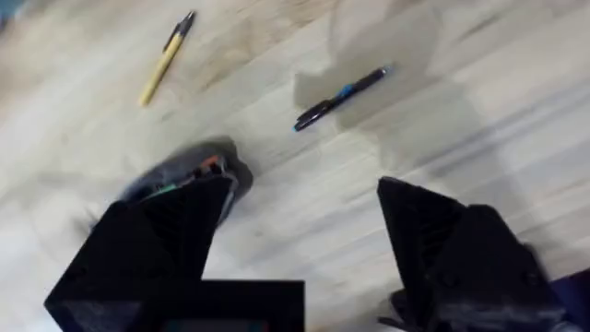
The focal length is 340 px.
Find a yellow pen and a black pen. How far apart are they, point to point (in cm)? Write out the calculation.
Yellow pen: at (182, 27), depth ≈ 41.9 cm
Black pen: at (320, 110), depth ≈ 42.4 cm
Gap in the image plane ≈ 19.9 cm
Depth gap = 42.4 - 41.9 = 0.5 cm
Total distance = sqrt(gap in the image plane^2 + depth gap^2) = sqrt(19.9^2 + 0.5^2) = 19.9 cm
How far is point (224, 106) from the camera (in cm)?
44.9
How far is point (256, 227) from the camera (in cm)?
49.6
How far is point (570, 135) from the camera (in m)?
0.39
